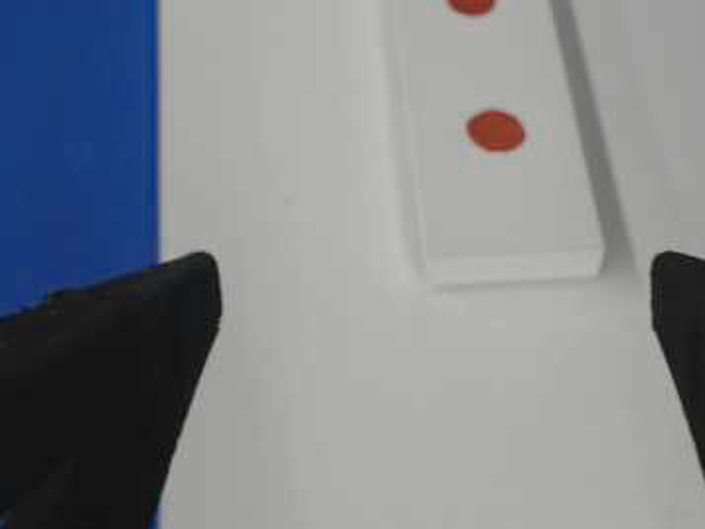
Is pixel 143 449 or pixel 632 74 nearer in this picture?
pixel 143 449

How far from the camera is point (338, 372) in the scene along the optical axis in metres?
0.38

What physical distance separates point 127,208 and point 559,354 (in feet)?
0.48

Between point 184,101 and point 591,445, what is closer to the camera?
point 591,445

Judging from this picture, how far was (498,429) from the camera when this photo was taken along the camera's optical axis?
36.9 cm

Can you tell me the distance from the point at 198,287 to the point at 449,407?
230 millimetres

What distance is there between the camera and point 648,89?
0.44 meters

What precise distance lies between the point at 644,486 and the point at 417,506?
0.06 m

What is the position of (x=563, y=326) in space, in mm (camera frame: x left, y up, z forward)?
(-64, -19, 388)

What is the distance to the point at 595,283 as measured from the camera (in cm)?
39.6

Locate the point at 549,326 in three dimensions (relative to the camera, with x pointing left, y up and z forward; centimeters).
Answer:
(-6.0, -1.9, 38.8)

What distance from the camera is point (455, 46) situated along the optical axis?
434 millimetres

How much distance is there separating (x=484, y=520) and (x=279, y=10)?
208mm

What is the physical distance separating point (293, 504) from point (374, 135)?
134mm

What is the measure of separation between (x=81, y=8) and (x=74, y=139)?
2.44 inches

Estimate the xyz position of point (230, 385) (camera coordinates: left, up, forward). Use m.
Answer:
(0.035, -0.035, 0.379)

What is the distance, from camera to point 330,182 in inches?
16.57

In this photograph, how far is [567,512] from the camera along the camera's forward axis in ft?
1.16

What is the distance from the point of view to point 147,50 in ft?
1.50

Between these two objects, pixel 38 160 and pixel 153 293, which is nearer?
pixel 153 293

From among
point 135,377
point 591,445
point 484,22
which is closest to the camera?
point 135,377

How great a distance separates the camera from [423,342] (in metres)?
0.39

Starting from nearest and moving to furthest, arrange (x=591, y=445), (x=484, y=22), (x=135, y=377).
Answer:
(x=135, y=377) → (x=591, y=445) → (x=484, y=22)
